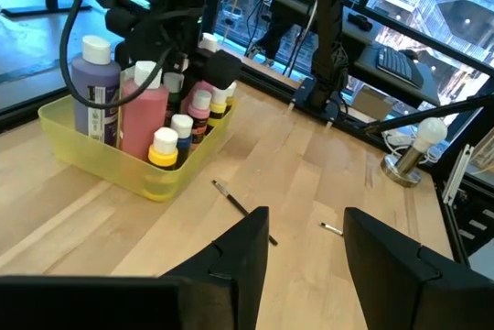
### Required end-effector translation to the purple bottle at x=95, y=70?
It's 216 millimeters left, 46 millimeters up and 250 millimeters forward.

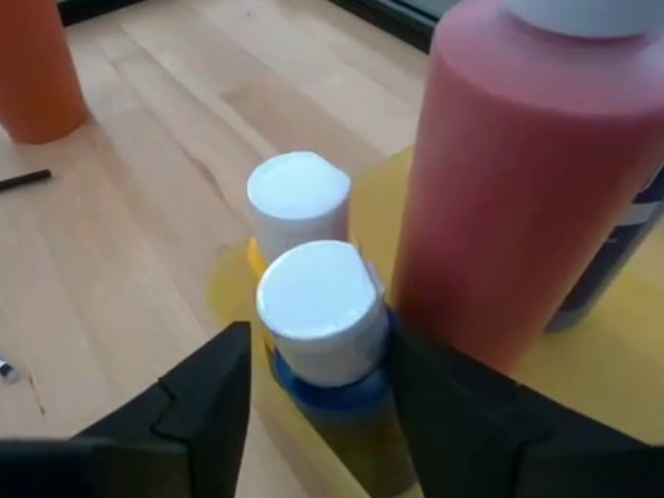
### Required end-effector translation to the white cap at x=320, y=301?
It's 3 millimeters left, 15 millimeters up and 10 millimeters back.

